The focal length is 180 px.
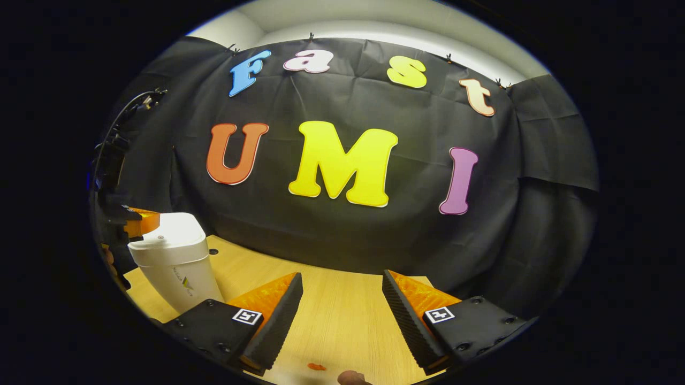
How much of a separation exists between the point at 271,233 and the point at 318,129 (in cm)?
50.6

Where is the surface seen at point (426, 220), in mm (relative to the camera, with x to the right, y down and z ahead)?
(316, 92, 603)

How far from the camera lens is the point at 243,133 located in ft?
1.98

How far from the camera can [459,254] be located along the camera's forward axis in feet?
2.03

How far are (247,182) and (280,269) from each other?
0.43 metres

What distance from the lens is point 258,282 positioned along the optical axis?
1.610 feet

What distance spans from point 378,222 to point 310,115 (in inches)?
20.91

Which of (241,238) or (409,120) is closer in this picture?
(409,120)

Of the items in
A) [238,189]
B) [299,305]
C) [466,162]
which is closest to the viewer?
[299,305]

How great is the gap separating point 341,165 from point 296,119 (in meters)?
0.28

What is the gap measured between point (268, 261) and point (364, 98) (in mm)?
878

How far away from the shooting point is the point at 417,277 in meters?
0.67

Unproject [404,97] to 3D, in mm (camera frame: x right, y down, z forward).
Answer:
(253, -485, 571)

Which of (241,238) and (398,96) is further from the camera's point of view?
(241,238)

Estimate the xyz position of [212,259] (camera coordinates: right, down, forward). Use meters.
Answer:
(-0.549, 0.285, 0.518)

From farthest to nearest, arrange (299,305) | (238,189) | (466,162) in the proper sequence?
(238,189) → (466,162) → (299,305)

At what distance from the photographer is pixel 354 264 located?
68.4 centimetres

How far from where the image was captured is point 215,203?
2.128 feet

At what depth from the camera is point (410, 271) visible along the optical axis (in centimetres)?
67.2

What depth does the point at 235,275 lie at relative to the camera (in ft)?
1.58

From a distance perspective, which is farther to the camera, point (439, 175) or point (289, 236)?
point (289, 236)

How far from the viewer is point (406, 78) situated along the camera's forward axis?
22.39 inches

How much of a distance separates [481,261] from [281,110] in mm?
1233
